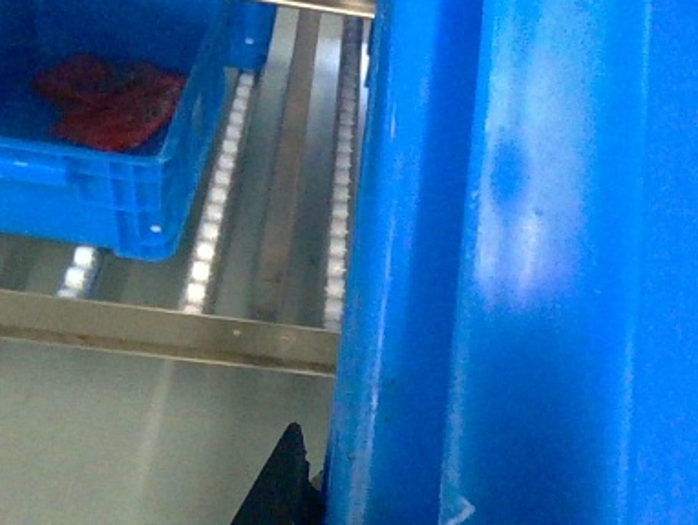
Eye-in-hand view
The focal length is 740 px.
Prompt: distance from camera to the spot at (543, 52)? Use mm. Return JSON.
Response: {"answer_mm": 65}

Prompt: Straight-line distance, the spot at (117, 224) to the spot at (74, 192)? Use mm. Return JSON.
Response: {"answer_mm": 60}

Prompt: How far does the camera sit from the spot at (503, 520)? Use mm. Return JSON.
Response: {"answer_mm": 61}

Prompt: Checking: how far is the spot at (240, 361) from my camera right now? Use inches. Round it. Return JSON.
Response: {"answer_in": 36}

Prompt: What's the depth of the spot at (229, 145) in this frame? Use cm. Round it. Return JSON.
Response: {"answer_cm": 108}

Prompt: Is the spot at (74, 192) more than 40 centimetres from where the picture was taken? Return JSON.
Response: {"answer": true}

